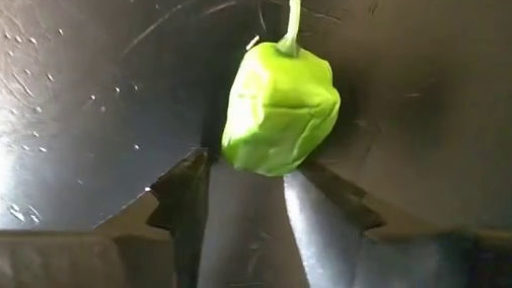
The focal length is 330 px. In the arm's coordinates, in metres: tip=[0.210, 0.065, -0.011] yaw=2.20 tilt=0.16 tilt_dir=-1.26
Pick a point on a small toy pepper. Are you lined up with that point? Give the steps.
Small toy pepper: at (280, 113)
Spot straight below the gripper: (251, 159)
Gap right in the picture ≈ 0.008 m
Gap up in the picture ≈ 0.026 m
Picture right, in the arm's axes = (cos(yaw), sin(yaw)) = (cos(2.20), sin(2.20)) = (-0.589, 0.808)
Picture up, in the arm's axes = (-sin(yaw), cos(yaw)) = (-0.808, -0.589)
Move = gap right × picture right + gap up × picture up = 0.008 × (-0.589, 0.808) + 0.026 × (-0.808, -0.589) = (-0.026, -0.009) m
Target = tip + move = (0.210, 0.065) + (-0.026, -0.009) = (0.184, 0.056) m
Distance to move = √((-0.026)² + (-0.009)²) = 0.028 m
Lined up (within 0.02 m)? 0.028 ≥ 0.02, so no
